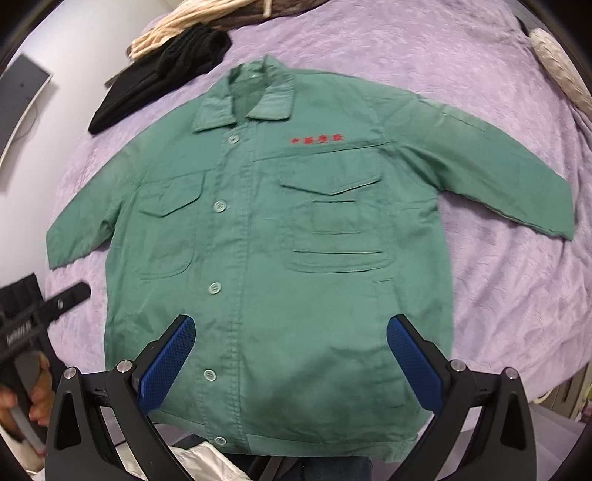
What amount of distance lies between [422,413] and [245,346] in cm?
21.5

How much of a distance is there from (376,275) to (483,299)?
0.481 feet

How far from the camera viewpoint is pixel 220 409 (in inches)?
8.64

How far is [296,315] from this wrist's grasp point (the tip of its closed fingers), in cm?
11.0

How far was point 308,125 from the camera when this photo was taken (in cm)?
29.5

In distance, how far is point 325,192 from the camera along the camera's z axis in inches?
10.64

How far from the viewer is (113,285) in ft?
0.988

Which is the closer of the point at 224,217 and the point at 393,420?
the point at 393,420

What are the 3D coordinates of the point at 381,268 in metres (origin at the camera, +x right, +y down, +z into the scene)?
(0.100, 0.018, 0.234)

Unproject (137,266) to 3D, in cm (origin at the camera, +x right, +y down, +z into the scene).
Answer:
(-24.3, 2.4, 30.2)

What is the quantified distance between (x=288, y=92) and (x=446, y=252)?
1.097ft

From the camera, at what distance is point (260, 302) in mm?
247

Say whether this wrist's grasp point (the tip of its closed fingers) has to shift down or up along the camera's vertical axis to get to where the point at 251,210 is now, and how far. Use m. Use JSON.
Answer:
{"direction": "up", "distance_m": 0.090}

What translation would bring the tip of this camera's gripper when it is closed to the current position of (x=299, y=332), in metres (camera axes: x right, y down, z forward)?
(0.008, 0.047, 0.097)

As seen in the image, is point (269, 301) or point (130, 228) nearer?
point (269, 301)

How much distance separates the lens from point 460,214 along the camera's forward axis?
227 mm

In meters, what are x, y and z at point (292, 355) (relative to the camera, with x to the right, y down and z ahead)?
(0.003, 0.107, 0.218)

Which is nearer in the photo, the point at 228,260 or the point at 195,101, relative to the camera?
the point at 228,260

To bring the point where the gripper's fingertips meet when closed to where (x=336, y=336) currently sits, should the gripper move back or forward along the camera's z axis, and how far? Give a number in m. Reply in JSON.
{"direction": "forward", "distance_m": 0.085}

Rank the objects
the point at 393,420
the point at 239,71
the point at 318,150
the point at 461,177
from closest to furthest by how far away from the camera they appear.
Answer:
the point at 393,420 < the point at 461,177 < the point at 318,150 < the point at 239,71

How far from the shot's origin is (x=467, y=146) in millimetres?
228

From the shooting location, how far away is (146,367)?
0.220ft

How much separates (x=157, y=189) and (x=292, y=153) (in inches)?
8.97

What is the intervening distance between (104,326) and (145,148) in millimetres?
352

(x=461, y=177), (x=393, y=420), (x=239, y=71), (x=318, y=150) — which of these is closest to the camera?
(x=393, y=420)

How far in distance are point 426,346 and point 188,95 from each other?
54.7 cm

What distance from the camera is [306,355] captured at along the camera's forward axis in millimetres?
215
